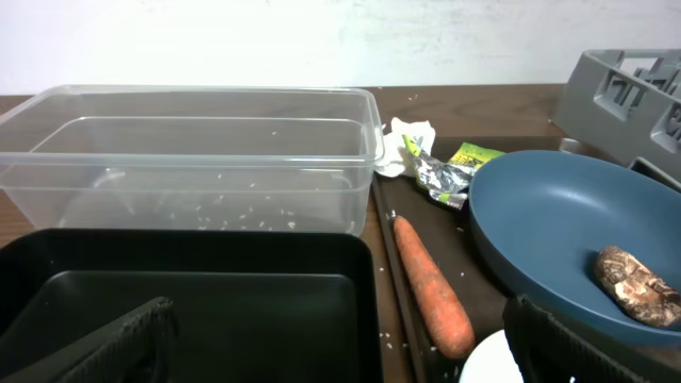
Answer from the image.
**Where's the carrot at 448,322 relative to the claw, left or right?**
right

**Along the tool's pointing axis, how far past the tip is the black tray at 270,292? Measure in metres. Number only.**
0.138

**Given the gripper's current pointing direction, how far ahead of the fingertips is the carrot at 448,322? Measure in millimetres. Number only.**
96

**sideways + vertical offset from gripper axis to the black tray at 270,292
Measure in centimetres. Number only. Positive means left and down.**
[+5.6, +11.7]

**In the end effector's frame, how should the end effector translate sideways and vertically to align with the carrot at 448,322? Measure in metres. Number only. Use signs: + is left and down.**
[-0.070, +0.106]

